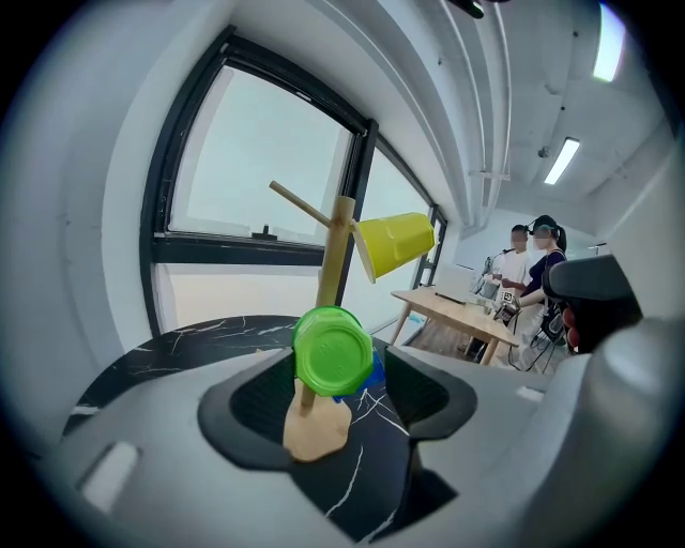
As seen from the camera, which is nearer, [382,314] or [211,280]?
[211,280]

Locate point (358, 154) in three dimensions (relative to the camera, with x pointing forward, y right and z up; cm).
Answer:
(83.4, 9.0, 68.2)

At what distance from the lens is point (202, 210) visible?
19.05 inches

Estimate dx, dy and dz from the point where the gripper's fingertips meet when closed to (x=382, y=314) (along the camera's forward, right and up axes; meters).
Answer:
(1.705, 0.457, -0.467)

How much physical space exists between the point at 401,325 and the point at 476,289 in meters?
2.585

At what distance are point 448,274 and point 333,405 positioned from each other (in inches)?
50.38

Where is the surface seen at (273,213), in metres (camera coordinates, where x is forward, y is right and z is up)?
(0.694, -0.322, 0.262)

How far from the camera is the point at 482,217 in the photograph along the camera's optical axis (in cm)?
253.6

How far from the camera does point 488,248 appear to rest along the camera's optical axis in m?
2.797

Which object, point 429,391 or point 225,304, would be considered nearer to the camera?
point 429,391

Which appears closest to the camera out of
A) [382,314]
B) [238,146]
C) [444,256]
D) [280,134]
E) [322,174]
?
[238,146]

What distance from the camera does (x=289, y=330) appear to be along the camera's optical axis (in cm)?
46.0

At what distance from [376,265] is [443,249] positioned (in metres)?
3.353

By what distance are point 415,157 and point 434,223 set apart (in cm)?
130.8

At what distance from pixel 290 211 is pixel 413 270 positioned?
1961 mm

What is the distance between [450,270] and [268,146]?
1.432 metres

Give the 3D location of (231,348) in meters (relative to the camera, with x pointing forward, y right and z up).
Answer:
(0.323, -0.269, -0.191)

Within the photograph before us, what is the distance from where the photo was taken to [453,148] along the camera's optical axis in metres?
1.028

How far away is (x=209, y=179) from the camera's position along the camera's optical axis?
461 mm

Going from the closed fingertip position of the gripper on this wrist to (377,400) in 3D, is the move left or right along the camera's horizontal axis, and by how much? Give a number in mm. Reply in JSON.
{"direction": "right", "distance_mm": 64}

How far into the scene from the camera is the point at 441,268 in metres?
1.206

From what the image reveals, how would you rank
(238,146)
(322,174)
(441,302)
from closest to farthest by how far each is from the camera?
(238,146) → (322,174) → (441,302)

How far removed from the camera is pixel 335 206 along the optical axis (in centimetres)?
15.3

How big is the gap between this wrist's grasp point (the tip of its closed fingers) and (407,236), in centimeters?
11.0

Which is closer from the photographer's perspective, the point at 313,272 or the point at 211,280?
the point at 211,280

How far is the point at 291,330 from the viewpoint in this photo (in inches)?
18.27

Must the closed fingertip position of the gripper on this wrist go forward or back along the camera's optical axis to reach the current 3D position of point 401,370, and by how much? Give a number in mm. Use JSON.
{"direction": "back", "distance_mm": 28}
